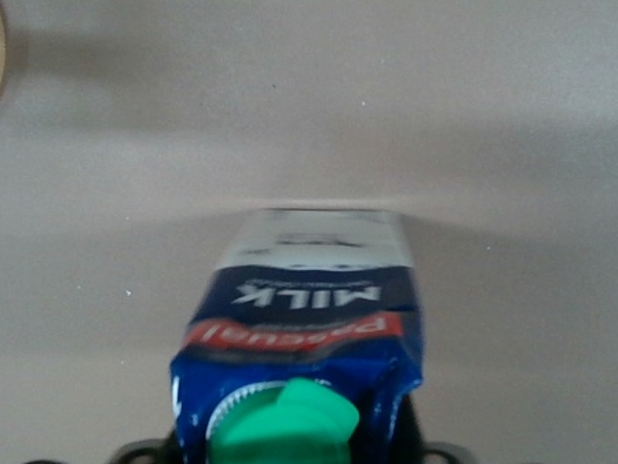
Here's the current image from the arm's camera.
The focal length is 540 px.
Depth ordering question: point (333,446) in front of point (492,229) relative to the camera?
=> Yep
Estimate the distance between the camera and point (222,175). No need to be exact. Reply in plain English.
=> In this image, the depth of point (222,175) is roughly 30 centimeters.
How far off is point (303,22) from whoever took this picture? No need to be exact. Reply in plain English.
=> The camera sees point (303,22) at a depth of 28 centimeters.
How much distance separates the camera from point (507,131)? No need to be exact. Reply in plain English.
=> The camera sees point (507,131) at a depth of 28 centimeters.
